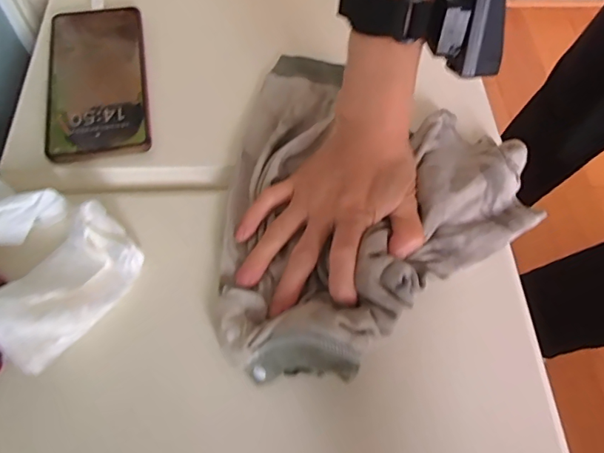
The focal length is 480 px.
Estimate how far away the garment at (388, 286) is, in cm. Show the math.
Opposite edges: (225, 216), (546, 216)
Physical size across the line of sight ≈ 23.1 cm
Size in pixels = 546 − 225 = 321 px
Distance from the camera = focal length × physical size / size in pixels = 480 × 23.1 / 321 = 34.5 cm
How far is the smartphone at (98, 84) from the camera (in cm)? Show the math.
Opposite edges: (98, 9), (98, 156)
Physical size across the line of sight ≈ 12.1 cm
Size in pixels = 156 − 9 = 147 px
Distance from the camera = focal length × physical size / size in pixels = 480 × 12.1 / 147 = 39.5 cm
